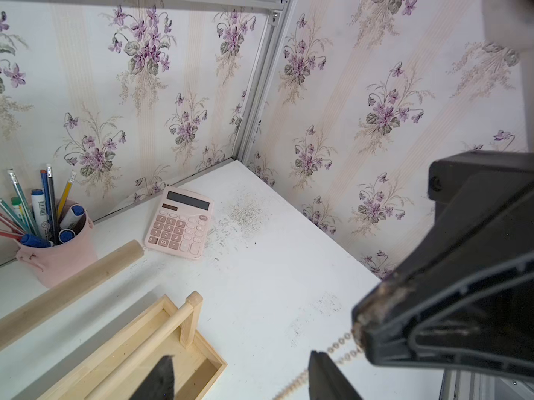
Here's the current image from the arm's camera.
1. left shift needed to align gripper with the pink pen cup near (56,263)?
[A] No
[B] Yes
[B]
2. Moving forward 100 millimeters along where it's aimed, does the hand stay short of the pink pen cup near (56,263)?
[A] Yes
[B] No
[A]
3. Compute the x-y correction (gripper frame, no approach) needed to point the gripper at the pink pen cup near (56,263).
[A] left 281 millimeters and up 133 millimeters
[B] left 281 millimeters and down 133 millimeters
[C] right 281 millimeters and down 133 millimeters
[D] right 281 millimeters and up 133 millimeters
[B]
